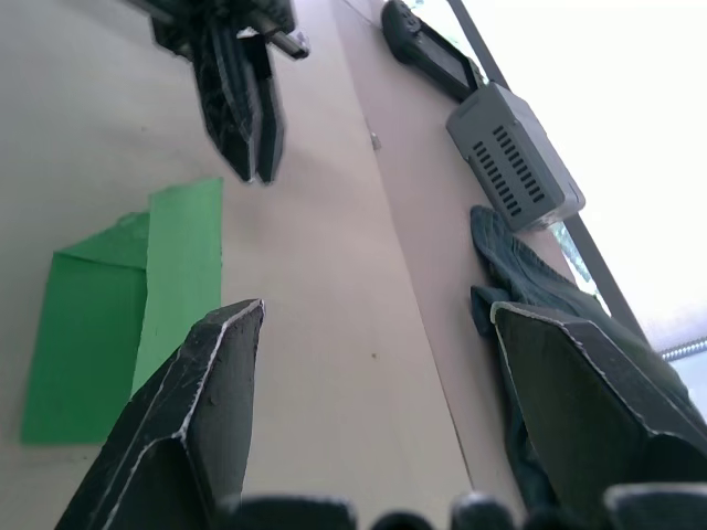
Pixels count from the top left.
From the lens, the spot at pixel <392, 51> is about 602 mm away.
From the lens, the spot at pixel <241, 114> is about 206 mm away.
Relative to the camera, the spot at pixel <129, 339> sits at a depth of 176 mm.
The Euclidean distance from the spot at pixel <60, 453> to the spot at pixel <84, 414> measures 14 mm.
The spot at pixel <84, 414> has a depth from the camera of 154 mm.
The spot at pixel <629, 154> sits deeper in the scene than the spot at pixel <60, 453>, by 683 mm.
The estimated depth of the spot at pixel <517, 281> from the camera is 428 mm.
